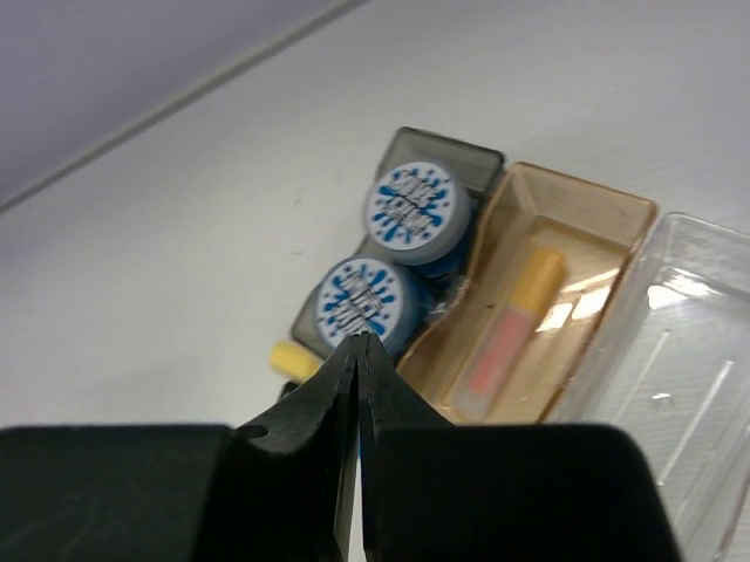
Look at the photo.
If the gripper must avoid moving toward the pale orange marker located at (510,334), should it shift left or right in the camera image?
Answer: left
Is the statement 'the pale orange marker located at (510,334) is to the right of the gripper, as the camera sees it' true or false?
Answer: true
If this photo were rotated a quarter turn anticlockwise, which part would the tan tray located at (586,199) end up in, bottom or top?
Answer: top
